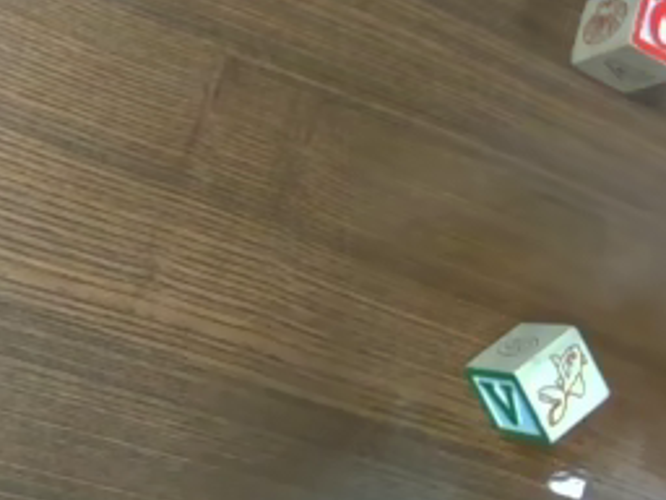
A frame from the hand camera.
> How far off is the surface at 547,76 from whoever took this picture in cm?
34.9
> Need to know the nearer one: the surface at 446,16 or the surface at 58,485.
surface at 58,485
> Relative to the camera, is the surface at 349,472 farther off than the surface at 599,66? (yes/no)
No.
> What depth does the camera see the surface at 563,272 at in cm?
34.7
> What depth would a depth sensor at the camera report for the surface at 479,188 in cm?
33.1
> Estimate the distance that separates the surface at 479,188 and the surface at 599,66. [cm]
7.0
